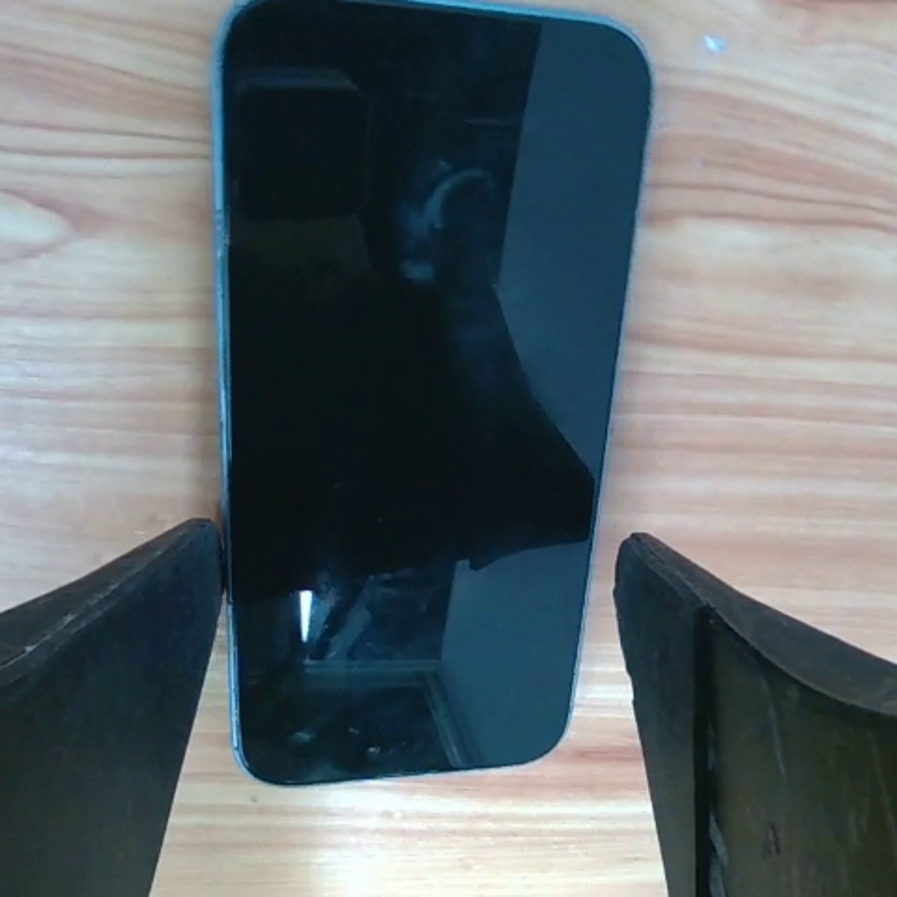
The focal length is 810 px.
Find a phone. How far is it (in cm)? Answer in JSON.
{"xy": [430, 126], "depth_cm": 13.1}
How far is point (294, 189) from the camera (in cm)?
13.1
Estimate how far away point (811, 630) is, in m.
0.09
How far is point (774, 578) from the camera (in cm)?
18.1
